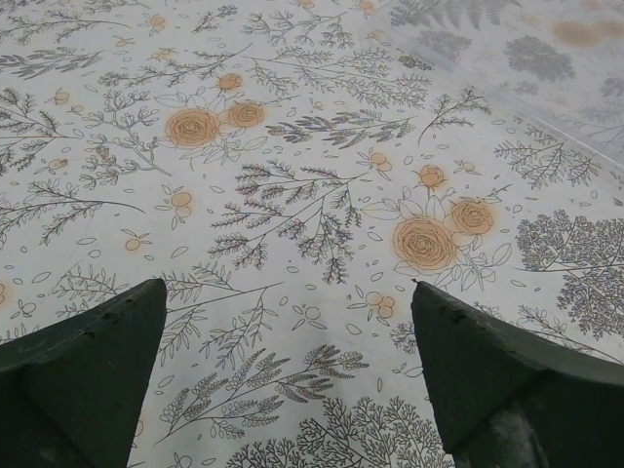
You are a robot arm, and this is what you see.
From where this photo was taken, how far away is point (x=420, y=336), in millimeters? Along the camera's viewing axis, point (x=420, y=336) is 140 mm out.
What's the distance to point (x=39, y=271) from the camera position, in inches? The distance between the lens and point (x=39, y=271) is 9.3 in.
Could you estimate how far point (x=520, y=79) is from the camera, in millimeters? Seen from the camera, point (x=520, y=79) lies at a depth of 360 mm.
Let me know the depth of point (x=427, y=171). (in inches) Point (x=427, y=171) is at a depth of 11.8 in.
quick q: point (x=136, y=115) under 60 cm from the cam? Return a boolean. True
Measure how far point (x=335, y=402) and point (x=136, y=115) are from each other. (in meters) Between point (x=335, y=402) and point (x=136, y=115), the distance is 0.246 m.
